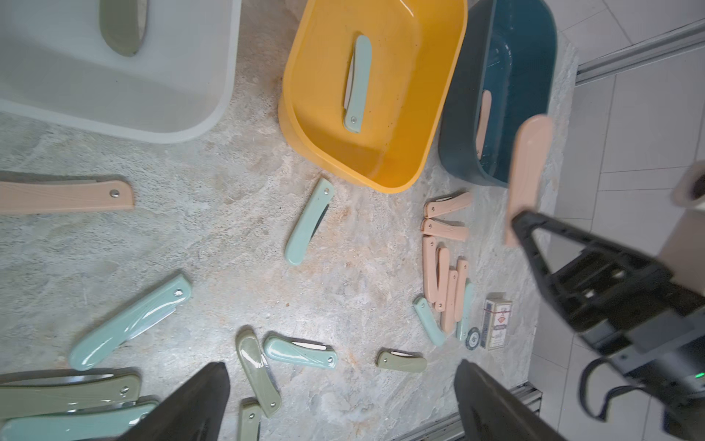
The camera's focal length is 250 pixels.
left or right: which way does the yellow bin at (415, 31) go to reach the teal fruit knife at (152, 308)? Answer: left
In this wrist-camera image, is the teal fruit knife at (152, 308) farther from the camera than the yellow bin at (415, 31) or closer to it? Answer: closer
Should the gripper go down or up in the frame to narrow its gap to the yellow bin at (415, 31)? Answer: up
